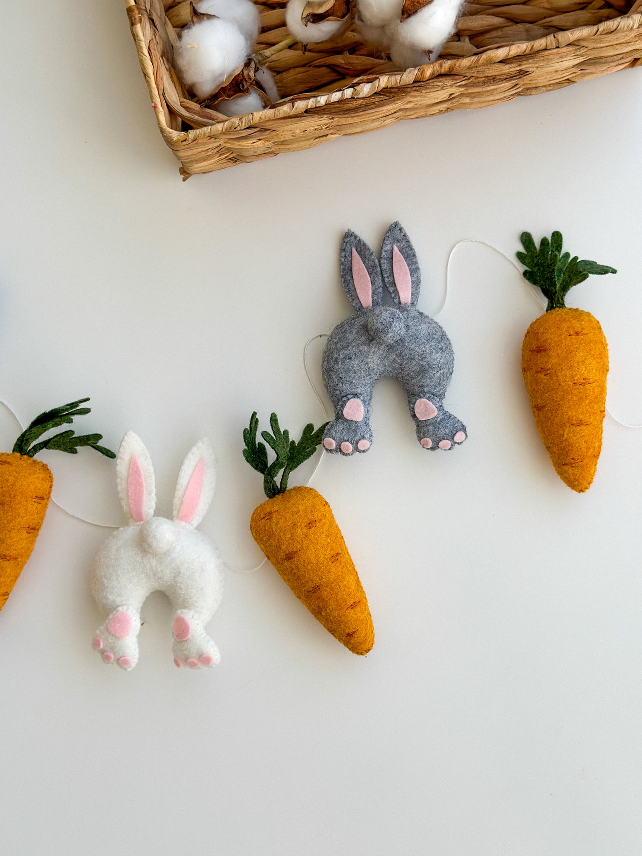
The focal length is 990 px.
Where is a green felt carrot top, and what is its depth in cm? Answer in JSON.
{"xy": [62, 436], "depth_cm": 47.3}
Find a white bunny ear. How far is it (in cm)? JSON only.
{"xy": [195, 483], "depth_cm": 46.9}
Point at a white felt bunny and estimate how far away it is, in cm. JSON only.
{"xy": [160, 560], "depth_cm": 45.8}
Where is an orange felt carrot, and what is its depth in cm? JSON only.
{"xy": [566, 363], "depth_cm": 45.8}
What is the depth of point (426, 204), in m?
0.489
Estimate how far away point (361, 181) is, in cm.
49.1
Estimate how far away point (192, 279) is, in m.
0.493
